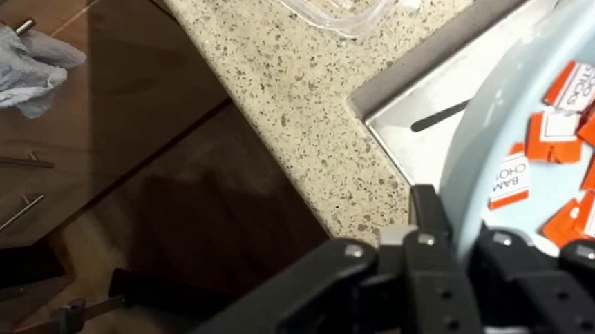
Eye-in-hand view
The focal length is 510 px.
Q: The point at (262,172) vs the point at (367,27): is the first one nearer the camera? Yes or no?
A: No
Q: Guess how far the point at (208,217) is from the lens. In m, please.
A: Approximately 1.42 m
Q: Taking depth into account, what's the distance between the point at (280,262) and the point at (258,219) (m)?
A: Approximately 0.13 m
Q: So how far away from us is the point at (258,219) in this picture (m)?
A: Approximately 1.39 m
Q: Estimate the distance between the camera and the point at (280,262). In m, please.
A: Approximately 1.37 m
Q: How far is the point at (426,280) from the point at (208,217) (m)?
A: Approximately 1.35 m
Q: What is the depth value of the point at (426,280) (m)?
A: Approximately 0.10 m
